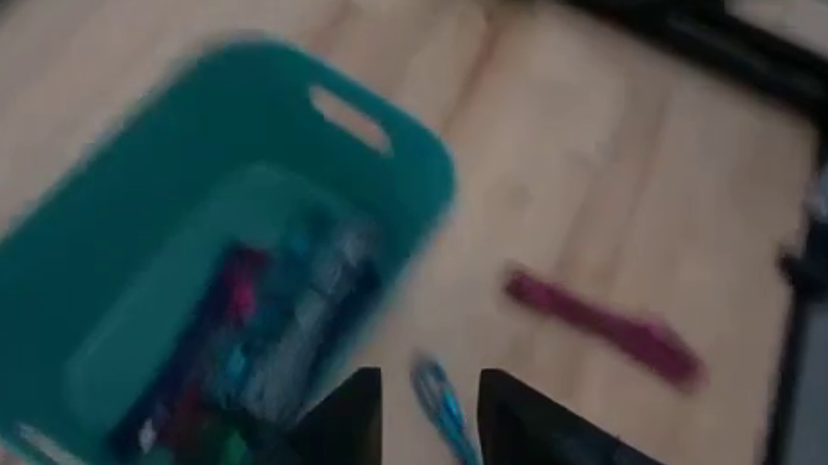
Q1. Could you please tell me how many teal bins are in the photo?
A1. There is one teal bin.

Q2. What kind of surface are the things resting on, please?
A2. They are resting on a light surface that looks like wood.

Q3. Right or left: which way to slide the gripper toward the teal bin at (22, 276)?
A3. To line up with the teal bin at (22, 276), the gripper must shift left.

Q4. Does the TCP fall short of the teal bin at (22, 276) after 470 mm along its heading?
A4. Nope.

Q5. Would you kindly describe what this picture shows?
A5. This dim, blurry picture shows a teal container holding several colourful items, with a dark pink elongated object and a thin blue object lying beside it, and dark gripper fingers at the bottom edge.

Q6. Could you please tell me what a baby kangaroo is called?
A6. A baby kangaroo is called a joey.

